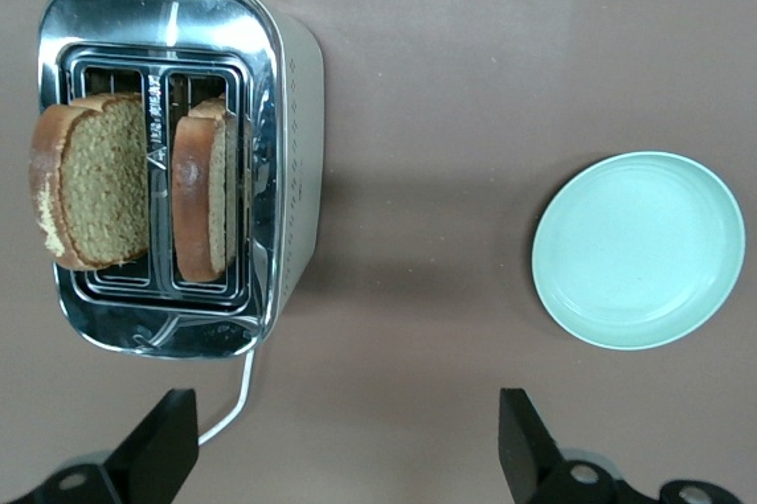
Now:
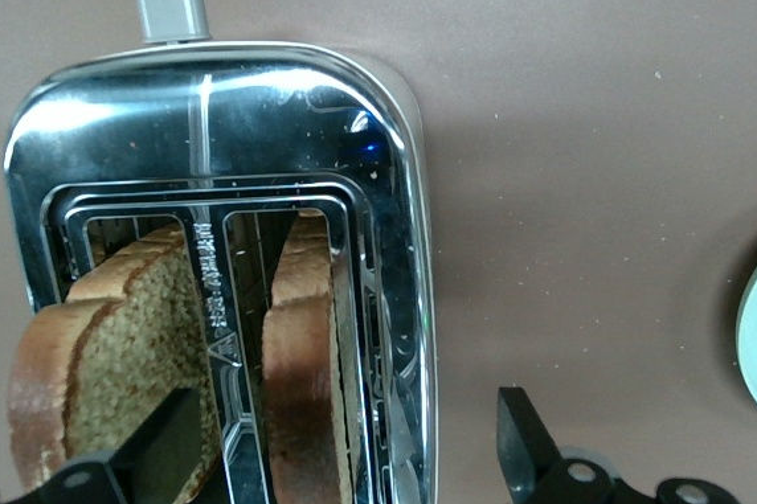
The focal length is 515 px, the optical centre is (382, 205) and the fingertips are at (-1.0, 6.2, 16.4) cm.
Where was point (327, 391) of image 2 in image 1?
[207, 155]
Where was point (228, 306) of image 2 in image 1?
[163, 130]
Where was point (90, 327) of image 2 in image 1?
[81, 116]
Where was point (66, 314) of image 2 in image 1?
[68, 108]
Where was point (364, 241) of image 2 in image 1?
[247, 101]
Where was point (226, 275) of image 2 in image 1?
[164, 111]
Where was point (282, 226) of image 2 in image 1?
[205, 99]
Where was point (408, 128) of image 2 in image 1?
[280, 38]
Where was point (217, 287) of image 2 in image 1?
[158, 117]
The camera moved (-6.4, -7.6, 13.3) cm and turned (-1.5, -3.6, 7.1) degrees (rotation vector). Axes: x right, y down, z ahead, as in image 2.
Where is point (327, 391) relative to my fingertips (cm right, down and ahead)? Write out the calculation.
Same point in image 1: (207, 155)
Lens distortion: small
With the camera's turn undone = (207, 155) rotated by (1.5, 3.6, -7.1) degrees = (236, 162)
Shift in y = 162 - 391 = -229 px
Pixels from centre = 162 - 205 = -43 px
Depth = (focal length * move down - pixels from centre * move ahead) / shift = (515 * (-7.6) - (-43) * 13.3) / (-229) = (-3914 - (-571.9)) / (-229) = -3342.1 / (-229) = 14.6 cm
Right of the camera = (x - centre x) * depth / focal length = (327 - 382) * 14.6 / 515 = -1.6 cm
Down from the camera = (y - centre y) * depth / focal length = (391 - 205) * 14.6 / 515 = 5.3 cm
From the fingertips = (right, down, depth) - fingertips = (-1.6, 5.3, 14.6) - (-1.0, 6.2, 16.4) = (-0.6, -0.9, -1.8) cm
Is that point where the fingertips would close? maybe
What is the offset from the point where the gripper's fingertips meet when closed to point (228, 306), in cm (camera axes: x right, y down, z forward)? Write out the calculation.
Same point in image 1: (163, 130)
Lens distortion: small
With the camera's turn undone = (163, 130) rotated by (1.5, 3.6, -7.1) degrees = (191, 143)
Shift in y = 143 - 306 = -163 px
Pixels from centre = 143 - 205 = -62 px
Depth = (focal length * move down - pixels from centre * move ahead) / shift = (515 * (-7.6) - (-62) * 13.3) / (-163) = (-3914 - (-824.6)) / (-163) = -3089.4 / (-163) = 19.0 cm
Right of the camera = (x - centre x) * depth / focal length = (228 - 382) * 19.0 / 515 = -5.7 cm
Down from the camera = (y - centre y) * depth / focal length = (306 - 205) * 19.0 / 515 = 3.7 cm
From the fingertips = (right, down, depth) - fingertips = (-5.7, 3.7, 19.0) - (-1.0, 6.2, 16.4) = (-4.7, -2.5, 2.6) cm
Is that point where the fingertips would close? no
